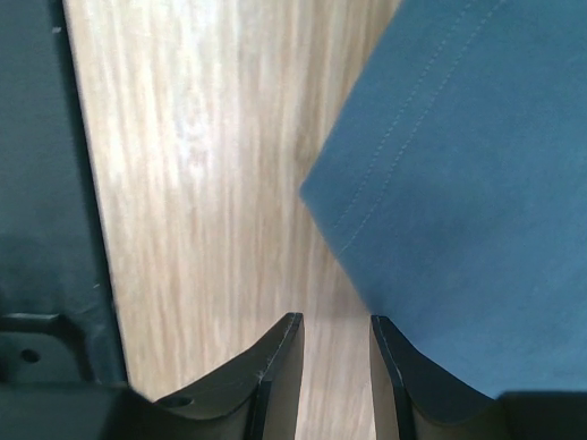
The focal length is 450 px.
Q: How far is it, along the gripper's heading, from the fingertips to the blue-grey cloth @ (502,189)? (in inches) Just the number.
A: 1.2
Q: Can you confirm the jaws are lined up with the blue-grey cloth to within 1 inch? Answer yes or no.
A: No
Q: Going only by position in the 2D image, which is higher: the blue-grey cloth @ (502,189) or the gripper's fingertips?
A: The blue-grey cloth @ (502,189)
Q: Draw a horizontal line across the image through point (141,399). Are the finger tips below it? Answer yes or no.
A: No
